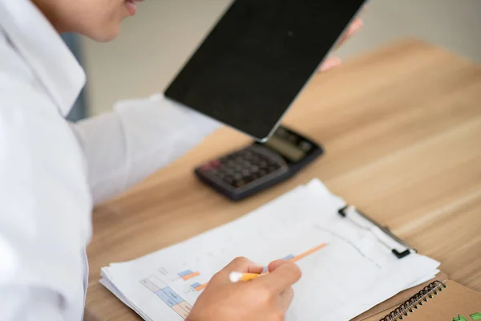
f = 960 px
Input: Using depth, how far is the black clipboard clip near (379, 233) from the black calculator near (259, 164)?
Output: Just about 20.0 centimetres.
